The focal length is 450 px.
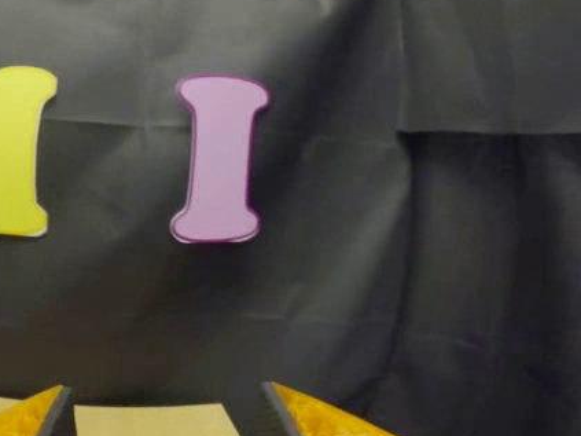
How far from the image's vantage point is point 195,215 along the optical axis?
72.5 cm

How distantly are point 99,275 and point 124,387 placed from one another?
271 millimetres

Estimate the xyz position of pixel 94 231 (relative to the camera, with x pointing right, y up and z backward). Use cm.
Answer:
(-32.3, -2.9, -66.3)

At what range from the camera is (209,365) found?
797mm

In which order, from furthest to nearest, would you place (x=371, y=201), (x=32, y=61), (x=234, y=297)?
(x=371, y=201)
(x=234, y=297)
(x=32, y=61)

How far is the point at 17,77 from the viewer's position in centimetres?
59.3

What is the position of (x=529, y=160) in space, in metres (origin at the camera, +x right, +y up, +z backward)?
(0.492, 0.118, -0.770)

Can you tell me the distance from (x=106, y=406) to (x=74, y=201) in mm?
469

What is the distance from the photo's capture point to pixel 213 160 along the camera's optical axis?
2.392ft

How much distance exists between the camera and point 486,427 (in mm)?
799

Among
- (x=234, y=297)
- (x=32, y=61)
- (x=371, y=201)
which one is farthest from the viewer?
(x=371, y=201)

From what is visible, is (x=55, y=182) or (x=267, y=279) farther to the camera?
(x=267, y=279)

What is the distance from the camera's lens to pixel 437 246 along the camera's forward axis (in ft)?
3.11

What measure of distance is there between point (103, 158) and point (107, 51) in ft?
0.73

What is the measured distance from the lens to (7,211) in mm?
608

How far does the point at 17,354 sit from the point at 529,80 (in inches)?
43.73

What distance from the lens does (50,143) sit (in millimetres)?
628

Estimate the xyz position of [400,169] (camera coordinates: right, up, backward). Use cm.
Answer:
(25.9, 12.0, -97.6)

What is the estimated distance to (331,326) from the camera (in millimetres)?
910

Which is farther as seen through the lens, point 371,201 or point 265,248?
point 371,201

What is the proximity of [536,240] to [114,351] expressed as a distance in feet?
2.76

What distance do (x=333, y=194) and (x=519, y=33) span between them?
21.42 inches
